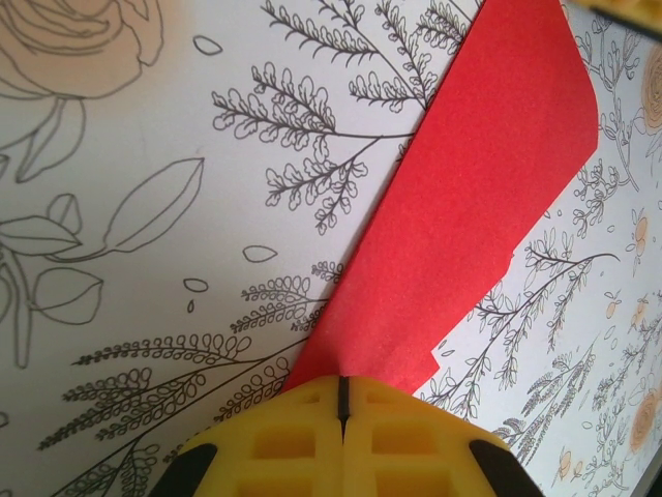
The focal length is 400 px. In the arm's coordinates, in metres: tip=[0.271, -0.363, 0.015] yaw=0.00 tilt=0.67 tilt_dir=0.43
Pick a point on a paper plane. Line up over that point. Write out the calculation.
Paper plane: pixel (476, 197)
Going straight down, the gripper lands at: (335, 392)
Offset right in the picture ≈ 0.047 m
Offset up in the picture ≈ 0.044 m
Picture right, in the arm's axes = (cos(yaw), sin(yaw)) = (cos(0.00), sin(0.00)) = (1.000, 0.000)
Picture up, in the arm's axes = (-sin(yaw), cos(yaw)) = (0.000, 1.000)
Move = offset right · picture right + offset up · picture up = 0.047 · (1.000, 0.000) + 0.044 · (0.000, 1.000) = (0.047, 0.044) m
New position = tip + move = (0.271, -0.363) + (0.047, 0.044) = (0.318, -0.319) m
Length of the move = √(0.047² + 0.044²) = 0.064 m
Already lined up (within 0.02 m)? 0.064 ≥ 0.02, so no
